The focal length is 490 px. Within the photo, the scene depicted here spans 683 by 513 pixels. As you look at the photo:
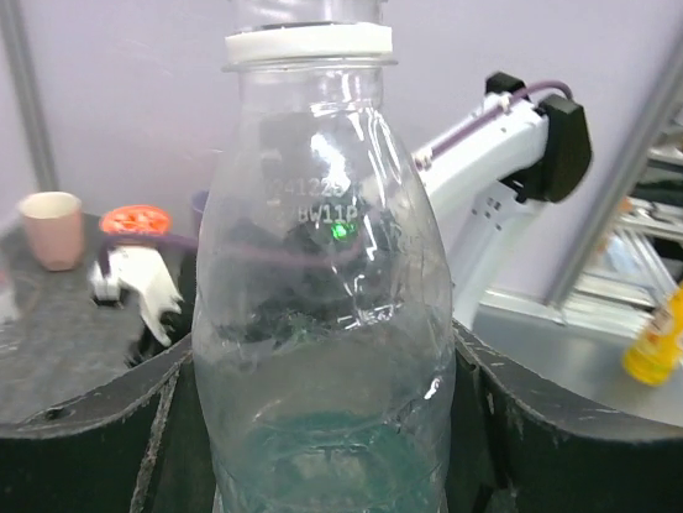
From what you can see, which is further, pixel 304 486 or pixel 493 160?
pixel 493 160

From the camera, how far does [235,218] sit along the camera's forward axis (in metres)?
0.087

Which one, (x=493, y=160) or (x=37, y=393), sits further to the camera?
(x=37, y=393)

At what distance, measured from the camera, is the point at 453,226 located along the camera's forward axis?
0.825 metres

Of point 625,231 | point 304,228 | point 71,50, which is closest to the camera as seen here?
point 304,228

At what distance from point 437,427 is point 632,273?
3.719 ft

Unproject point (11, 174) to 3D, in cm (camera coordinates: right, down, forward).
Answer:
(-61.1, -15.1, 88.3)

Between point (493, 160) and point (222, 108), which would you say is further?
point (222, 108)

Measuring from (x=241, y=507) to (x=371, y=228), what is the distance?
0.062m

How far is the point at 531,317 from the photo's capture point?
0.880 metres

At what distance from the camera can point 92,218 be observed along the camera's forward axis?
0.928 meters

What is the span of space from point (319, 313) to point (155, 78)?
860 millimetres

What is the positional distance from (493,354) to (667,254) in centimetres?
142.1

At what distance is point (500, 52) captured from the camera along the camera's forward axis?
0.696m

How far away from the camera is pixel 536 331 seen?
84.5cm

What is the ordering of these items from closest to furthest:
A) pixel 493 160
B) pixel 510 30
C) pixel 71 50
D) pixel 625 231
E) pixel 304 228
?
pixel 304 228, pixel 493 160, pixel 510 30, pixel 71 50, pixel 625 231

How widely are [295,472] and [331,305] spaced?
32mm

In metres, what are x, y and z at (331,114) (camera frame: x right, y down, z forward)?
(-0.002, -0.025, 0.084)

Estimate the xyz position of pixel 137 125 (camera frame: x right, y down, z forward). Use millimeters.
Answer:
(-369, -237, 871)

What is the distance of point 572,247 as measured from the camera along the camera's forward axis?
844mm

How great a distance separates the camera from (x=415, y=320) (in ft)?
0.291

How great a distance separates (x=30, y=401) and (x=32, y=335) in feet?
0.390

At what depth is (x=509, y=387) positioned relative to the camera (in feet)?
0.292
